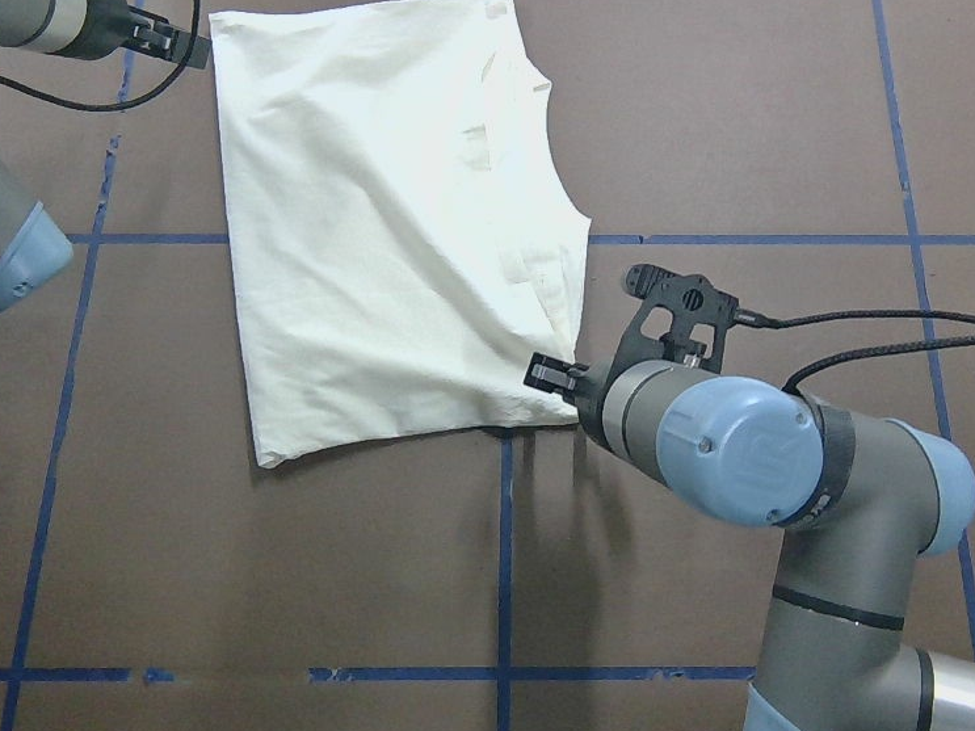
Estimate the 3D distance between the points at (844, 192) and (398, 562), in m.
0.568
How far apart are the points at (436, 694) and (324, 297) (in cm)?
36.5
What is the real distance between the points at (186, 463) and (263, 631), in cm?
16.6
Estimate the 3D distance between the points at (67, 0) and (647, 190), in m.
0.530
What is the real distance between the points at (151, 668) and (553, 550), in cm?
34.5
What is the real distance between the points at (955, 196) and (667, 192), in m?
0.292
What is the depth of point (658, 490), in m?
0.815
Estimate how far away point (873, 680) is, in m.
0.506
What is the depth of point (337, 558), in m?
0.789
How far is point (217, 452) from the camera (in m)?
0.821
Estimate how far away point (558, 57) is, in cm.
97.7
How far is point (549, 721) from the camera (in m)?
0.744
